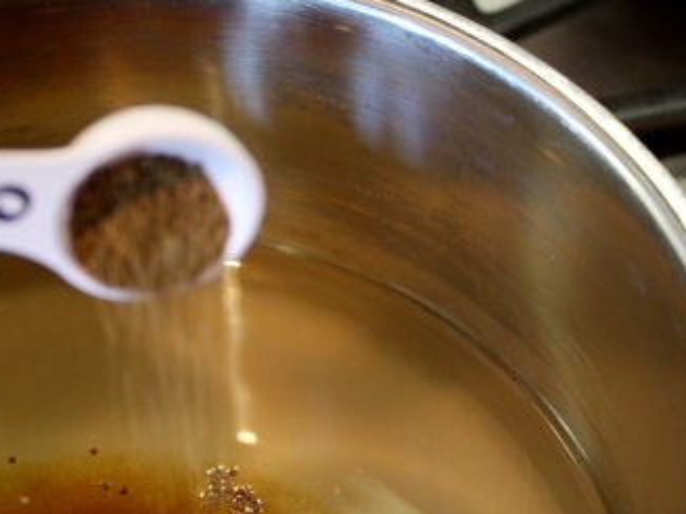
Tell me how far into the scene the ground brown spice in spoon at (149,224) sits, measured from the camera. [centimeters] Roughly 31.2 centimeters from the viewpoint.
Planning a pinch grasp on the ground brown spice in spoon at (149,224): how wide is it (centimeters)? Something like 2.5 centimeters.
